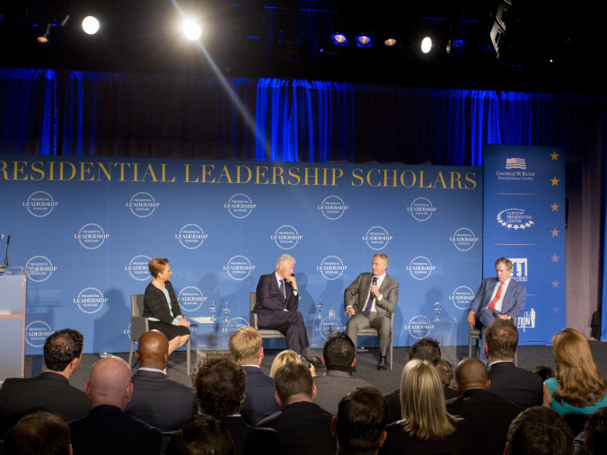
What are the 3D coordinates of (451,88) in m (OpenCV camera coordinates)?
(1.96, -1.85, 8.06)

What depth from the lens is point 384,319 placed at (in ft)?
21.2

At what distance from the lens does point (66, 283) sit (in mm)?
6836

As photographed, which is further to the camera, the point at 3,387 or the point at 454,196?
the point at 454,196

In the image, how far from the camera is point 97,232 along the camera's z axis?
695 centimetres

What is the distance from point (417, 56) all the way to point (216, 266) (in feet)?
11.4

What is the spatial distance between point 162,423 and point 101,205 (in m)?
4.51

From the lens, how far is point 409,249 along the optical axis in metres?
7.50

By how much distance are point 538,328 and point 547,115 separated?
2.97 m

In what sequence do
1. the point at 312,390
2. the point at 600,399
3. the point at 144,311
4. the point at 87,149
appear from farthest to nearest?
the point at 87,149 > the point at 144,311 > the point at 600,399 > the point at 312,390

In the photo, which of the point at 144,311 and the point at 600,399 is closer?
the point at 600,399

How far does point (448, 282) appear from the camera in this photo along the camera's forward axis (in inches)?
296

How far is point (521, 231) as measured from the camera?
760 centimetres

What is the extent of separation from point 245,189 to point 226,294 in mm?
1261

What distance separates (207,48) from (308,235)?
2.54 m

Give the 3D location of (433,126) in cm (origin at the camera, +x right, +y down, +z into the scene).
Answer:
(174, -136, 815)

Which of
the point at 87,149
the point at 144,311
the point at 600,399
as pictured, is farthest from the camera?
the point at 87,149

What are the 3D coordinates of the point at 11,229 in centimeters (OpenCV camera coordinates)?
(-323, 2, 674)

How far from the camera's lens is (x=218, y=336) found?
699 centimetres

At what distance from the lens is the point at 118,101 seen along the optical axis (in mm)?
7404

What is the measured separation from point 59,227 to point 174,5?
2.77 m

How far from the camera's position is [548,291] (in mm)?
7626

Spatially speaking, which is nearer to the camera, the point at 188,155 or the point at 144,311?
the point at 144,311
